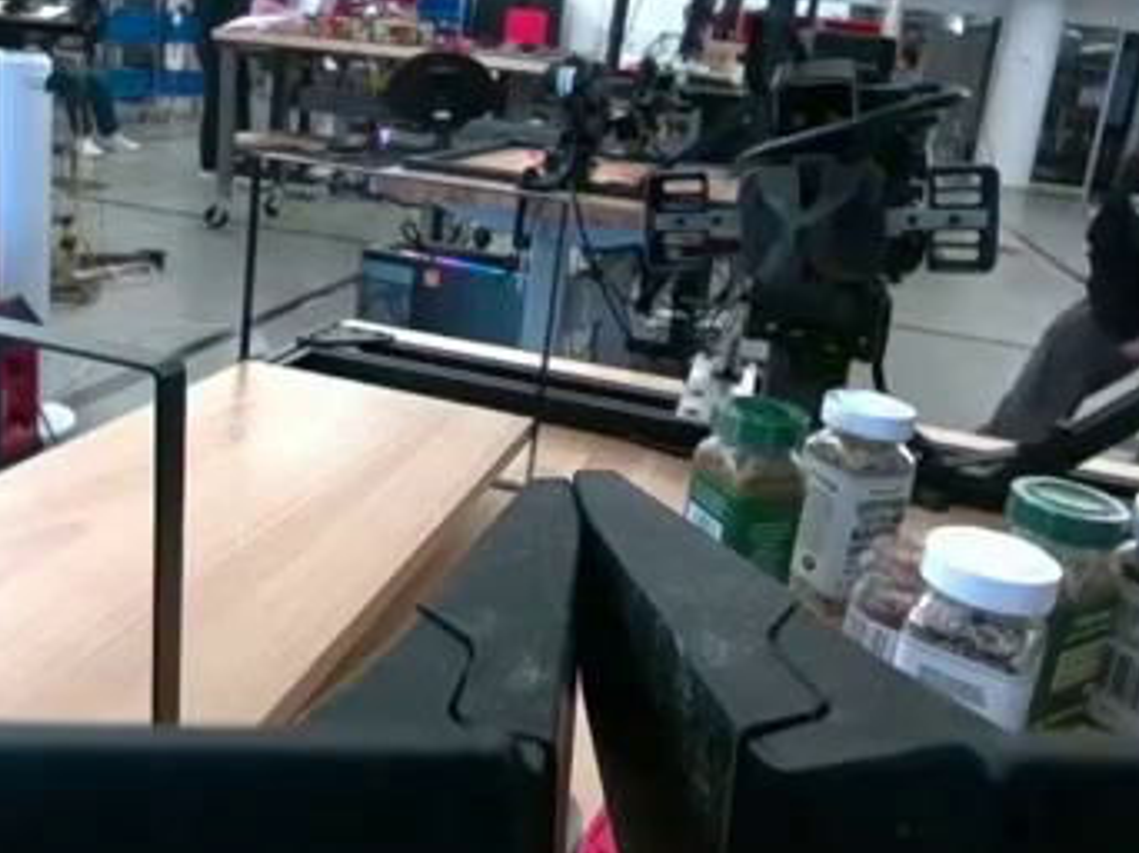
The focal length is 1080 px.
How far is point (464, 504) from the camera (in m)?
0.53
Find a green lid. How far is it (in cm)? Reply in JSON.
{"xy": [1064, 511], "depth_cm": 43.6}
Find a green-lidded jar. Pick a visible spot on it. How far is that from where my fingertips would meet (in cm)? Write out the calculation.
Where the fingertips would meet: pixel (577, 521), depth ≈ 11.0 cm
Green-lidded jar: pixel (747, 474), depth ≈ 51.4 cm
Ahead = object depth − fingertip depth = 51.4 − 11.0 = 40.4 cm
Right of the fingertips ≈ 11.9 cm
Down from the fingertips ≈ 4.8 cm
Total distance = √(ahead² + right² + down²) = √(40.4² + 11.9² + 4.8²) = 42.4 cm
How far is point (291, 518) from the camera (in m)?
0.49
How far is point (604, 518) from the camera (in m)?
0.09
